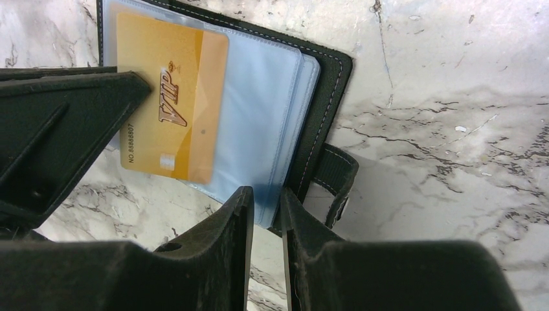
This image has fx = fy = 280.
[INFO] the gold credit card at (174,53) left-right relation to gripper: Left.
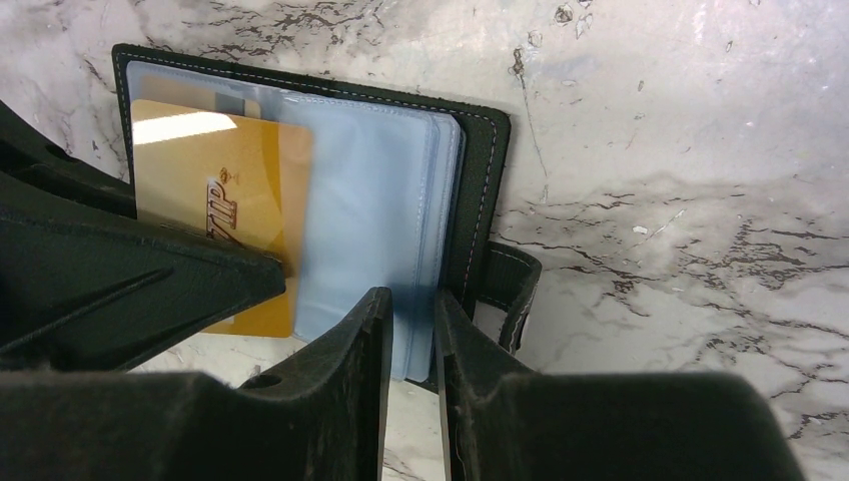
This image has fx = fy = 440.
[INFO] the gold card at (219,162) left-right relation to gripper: Left.
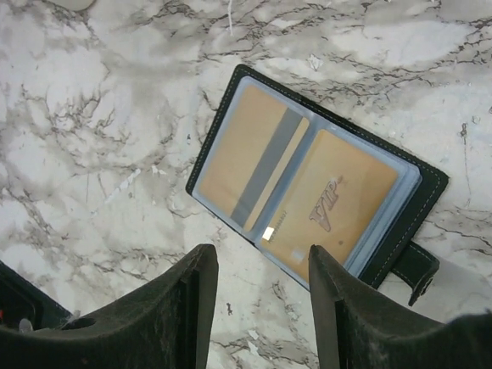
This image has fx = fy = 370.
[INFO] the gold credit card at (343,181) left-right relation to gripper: Right.
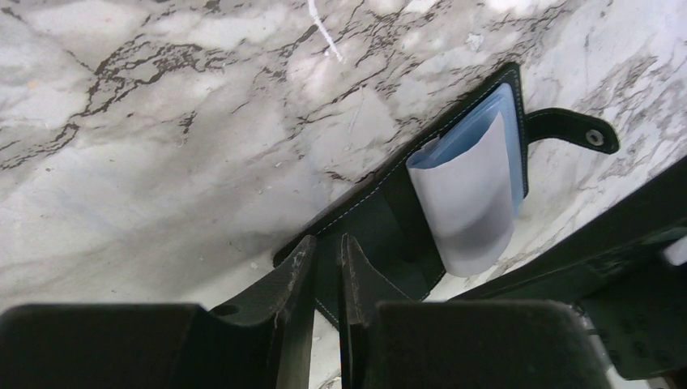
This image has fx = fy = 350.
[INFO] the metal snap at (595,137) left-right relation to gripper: Right.
